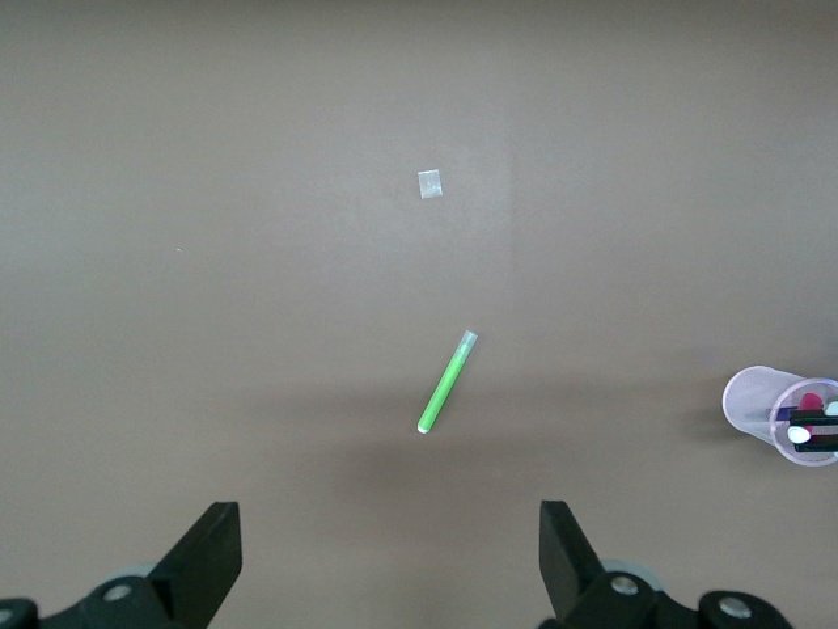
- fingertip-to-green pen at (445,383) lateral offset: 4 centimeters right.
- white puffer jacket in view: NO.
